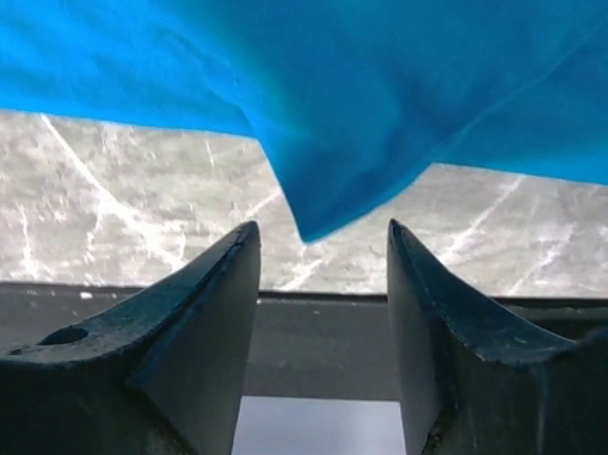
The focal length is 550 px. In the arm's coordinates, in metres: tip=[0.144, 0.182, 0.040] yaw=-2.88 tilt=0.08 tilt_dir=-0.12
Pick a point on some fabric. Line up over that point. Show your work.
Fabric: at (384, 6)
Spot straight below the gripper: (321, 237)
Error right in the picture ≈ 0.013 m
Error up in the picture ≈ 0.061 m
Picture right, in the arm's axes = (cos(yaw), sin(yaw)) = (cos(-2.88), sin(-2.88)) = (-0.966, -0.259)
Picture up, in the arm's axes = (-sin(yaw), cos(yaw)) = (0.259, -0.966)
Move = error right · picture right + error up · picture up = 0.013 · (-0.966, -0.259) + 0.061 · (0.259, -0.966) = (0.003, -0.062) m
New position = tip + move = (0.144, 0.182) + (0.003, -0.062) = (0.147, 0.120) m
Length of the move = √(0.003² + (-0.062)²) = 0.062 m
Lined up already (within 0.02 m)? 0.062 ≥ 0.02, so no
